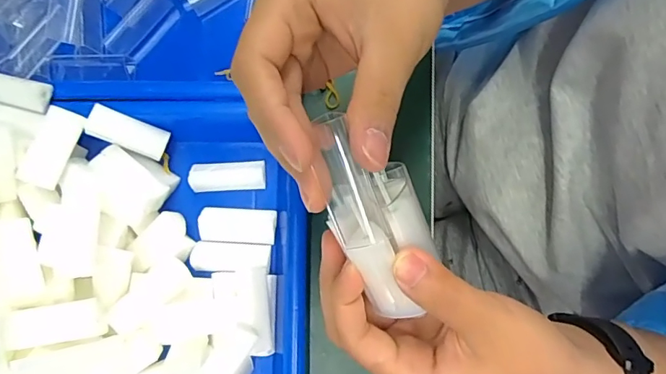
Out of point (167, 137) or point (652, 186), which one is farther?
point (167, 137)

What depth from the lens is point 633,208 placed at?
0.871 ft

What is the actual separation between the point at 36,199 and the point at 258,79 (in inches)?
6.90

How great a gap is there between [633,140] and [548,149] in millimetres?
104

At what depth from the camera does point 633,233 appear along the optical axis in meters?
0.280

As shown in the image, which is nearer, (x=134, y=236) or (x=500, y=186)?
(x=134, y=236)

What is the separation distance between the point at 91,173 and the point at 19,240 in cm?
5.0

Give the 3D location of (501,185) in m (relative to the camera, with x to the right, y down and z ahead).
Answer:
(0.135, -0.001, 0.378)

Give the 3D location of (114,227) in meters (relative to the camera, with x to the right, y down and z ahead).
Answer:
(-0.120, 0.022, 0.259)

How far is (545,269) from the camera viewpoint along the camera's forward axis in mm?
369

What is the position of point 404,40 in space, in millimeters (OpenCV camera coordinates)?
(28, -59, 189)

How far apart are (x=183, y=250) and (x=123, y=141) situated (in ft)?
0.249

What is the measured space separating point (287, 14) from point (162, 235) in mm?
160

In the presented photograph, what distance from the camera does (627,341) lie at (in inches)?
9.43

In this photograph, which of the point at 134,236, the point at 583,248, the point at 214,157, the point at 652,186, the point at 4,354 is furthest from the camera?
the point at 583,248

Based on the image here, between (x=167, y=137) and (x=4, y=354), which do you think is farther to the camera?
(x=167, y=137)

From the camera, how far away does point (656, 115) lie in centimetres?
23.5

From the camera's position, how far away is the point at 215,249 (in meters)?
0.290

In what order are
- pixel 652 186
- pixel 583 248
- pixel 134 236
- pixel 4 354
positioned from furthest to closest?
1. pixel 583 248
2. pixel 134 236
3. pixel 652 186
4. pixel 4 354

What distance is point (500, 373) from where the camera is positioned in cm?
20.6

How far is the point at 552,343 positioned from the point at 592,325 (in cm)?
5.9

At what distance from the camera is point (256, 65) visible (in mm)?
173

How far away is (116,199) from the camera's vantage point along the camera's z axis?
266mm
